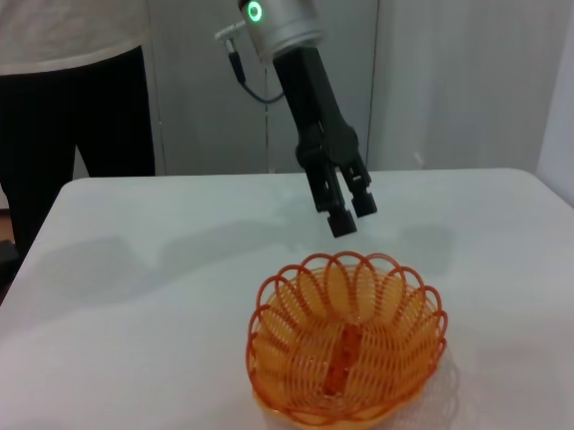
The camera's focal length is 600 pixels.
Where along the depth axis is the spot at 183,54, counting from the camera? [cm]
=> 168.3
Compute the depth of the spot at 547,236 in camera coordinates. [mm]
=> 661
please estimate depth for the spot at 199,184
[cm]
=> 73.5
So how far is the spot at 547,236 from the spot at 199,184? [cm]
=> 40.3
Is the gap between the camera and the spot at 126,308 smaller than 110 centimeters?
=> Yes
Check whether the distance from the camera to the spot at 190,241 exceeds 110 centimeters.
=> No
